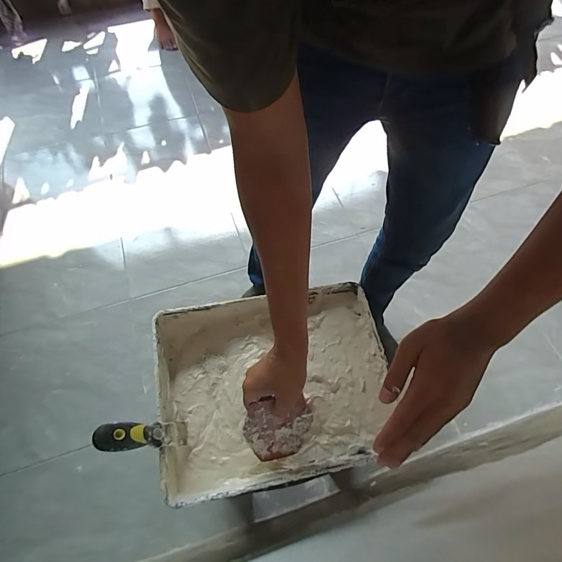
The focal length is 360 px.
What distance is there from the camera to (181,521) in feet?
2.915

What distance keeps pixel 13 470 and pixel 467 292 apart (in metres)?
1.373

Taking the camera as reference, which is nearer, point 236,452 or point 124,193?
point 236,452

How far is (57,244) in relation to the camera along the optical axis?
123.4 cm

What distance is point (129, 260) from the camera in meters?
1.201

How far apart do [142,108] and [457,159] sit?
2159mm

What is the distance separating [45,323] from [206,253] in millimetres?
529

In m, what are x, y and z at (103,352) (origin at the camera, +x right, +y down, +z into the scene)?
(-0.514, 0.206, 1.044)

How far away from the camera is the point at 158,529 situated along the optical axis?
87.8 centimetres

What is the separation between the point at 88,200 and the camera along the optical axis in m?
1.332

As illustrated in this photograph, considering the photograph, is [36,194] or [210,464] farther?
[36,194]

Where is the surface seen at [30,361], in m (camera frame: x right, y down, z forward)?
(-0.709, 0.229, 1.019)

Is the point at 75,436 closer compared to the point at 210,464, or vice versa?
the point at 210,464

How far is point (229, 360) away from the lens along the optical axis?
58.8cm

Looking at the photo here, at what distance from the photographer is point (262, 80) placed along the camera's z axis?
29.3 centimetres

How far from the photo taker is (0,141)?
1.424 meters

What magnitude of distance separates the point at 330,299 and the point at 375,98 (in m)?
0.331

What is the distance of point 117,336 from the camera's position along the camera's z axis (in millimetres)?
1063

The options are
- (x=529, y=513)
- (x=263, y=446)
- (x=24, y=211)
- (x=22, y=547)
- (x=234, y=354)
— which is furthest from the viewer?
(x=24, y=211)

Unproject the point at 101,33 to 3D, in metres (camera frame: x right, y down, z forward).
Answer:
(-0.905, -1.251, 1.817)

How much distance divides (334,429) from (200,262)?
823mm

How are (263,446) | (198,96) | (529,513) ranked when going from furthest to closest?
(198,96) > (263,446) > (529,513)

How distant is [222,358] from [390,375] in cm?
31.3
